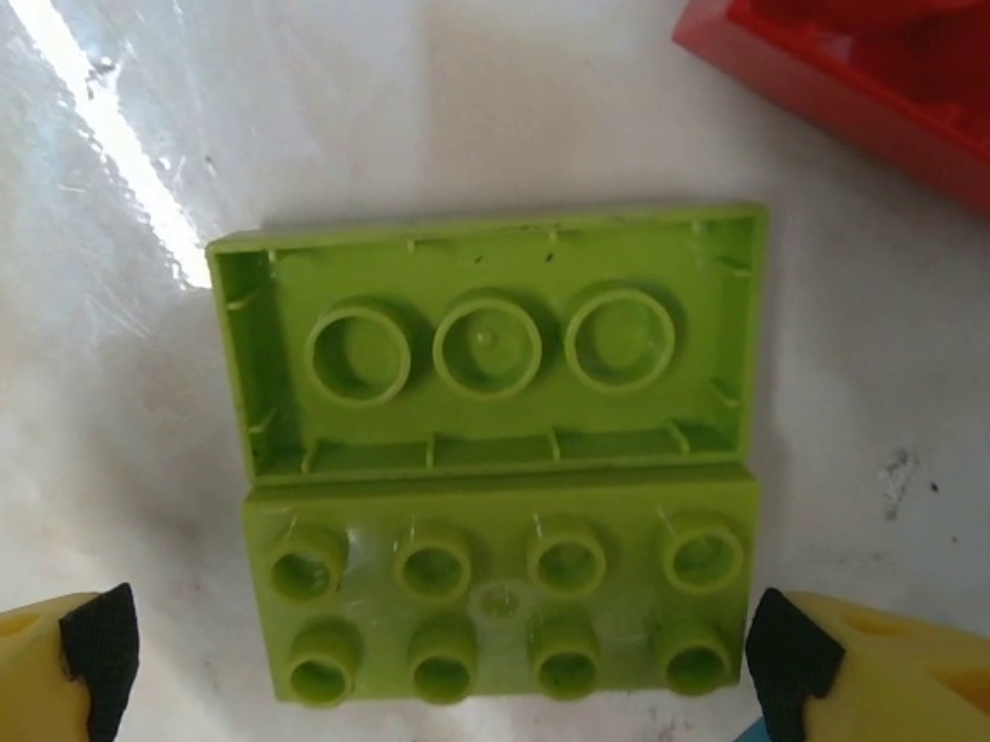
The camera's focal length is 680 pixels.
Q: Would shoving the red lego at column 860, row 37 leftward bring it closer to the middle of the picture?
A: yes
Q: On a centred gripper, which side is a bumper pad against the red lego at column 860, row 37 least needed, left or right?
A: left
